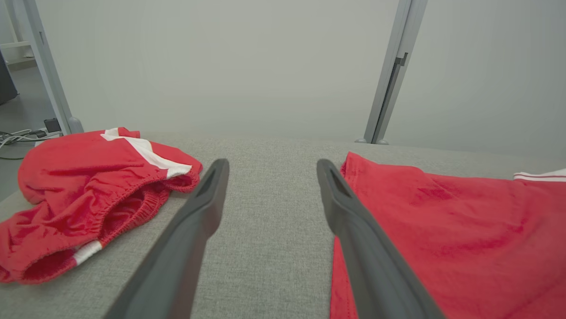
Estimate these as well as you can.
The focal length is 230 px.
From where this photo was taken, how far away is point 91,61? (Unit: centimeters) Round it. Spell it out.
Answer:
Sixty-five centimetres.
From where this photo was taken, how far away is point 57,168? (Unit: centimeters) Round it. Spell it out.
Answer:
Twenty-four centimetres.
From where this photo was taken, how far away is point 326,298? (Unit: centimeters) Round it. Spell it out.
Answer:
Nineteen centimetres.
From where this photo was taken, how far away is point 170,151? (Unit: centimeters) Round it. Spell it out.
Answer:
Thirty-two centimetres.
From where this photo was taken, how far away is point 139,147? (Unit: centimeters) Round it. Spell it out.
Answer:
Thirty centimetres.
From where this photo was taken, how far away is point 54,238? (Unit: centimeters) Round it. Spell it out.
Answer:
Seventeen centimetres.
